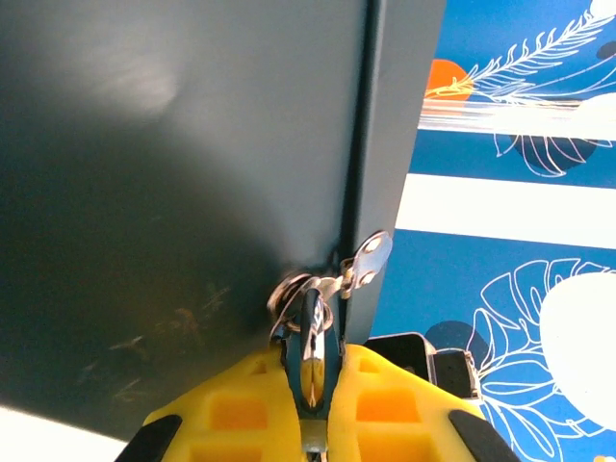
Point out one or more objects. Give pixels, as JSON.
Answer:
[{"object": "dark-blue tin", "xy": [173, 192]}, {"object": "padlock", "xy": [313, 337]}]

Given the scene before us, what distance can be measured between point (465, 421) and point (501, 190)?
28.37 inches

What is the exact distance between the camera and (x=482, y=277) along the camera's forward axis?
645 millimetres

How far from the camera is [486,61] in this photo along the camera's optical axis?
61.3cm

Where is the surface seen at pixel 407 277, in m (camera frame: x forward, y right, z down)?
(0.657, 0.172, 0.082)

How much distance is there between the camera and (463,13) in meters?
0.537

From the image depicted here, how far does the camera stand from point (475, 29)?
55.9cm

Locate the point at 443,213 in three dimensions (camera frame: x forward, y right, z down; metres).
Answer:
(0.688, 0.245, -0.031)

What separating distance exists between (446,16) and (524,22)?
11.1 centimetres

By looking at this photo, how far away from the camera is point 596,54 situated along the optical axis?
57.7 centimetres

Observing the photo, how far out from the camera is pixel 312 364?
80 millimetres

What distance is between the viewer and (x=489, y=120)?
720mm

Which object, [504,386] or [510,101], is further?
[510,101]

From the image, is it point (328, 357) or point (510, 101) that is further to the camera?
point (510, 101)

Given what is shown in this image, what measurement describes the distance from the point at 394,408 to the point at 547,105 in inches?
31.48

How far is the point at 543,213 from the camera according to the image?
67.1 cm

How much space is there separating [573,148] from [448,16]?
369 mm

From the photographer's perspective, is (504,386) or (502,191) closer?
(504,386)
